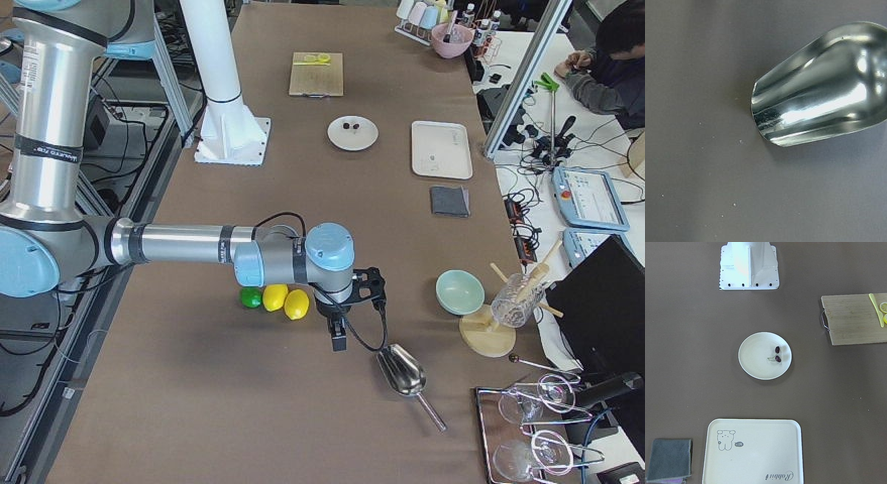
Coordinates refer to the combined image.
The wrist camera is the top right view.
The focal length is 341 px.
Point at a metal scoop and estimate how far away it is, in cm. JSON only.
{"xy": [833, 82], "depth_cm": 31.7}
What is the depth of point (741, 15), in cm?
34.3
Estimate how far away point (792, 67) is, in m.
0.32
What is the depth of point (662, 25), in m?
0.34
